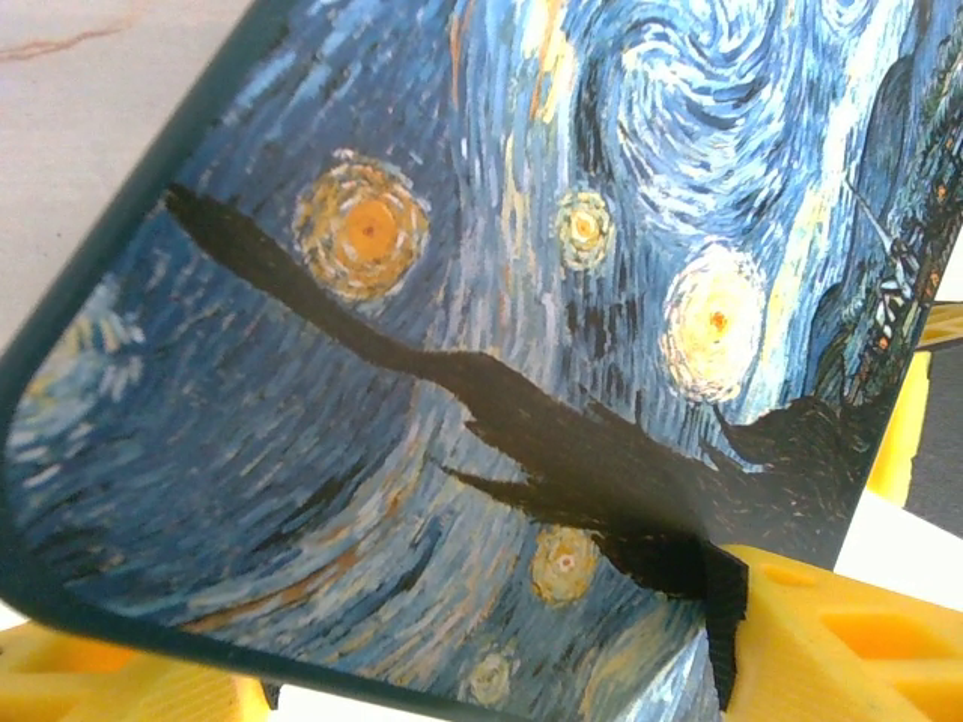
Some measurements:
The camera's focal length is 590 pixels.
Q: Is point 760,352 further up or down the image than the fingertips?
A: up
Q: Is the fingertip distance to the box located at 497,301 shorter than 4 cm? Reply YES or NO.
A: NO
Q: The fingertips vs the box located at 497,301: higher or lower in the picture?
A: lower
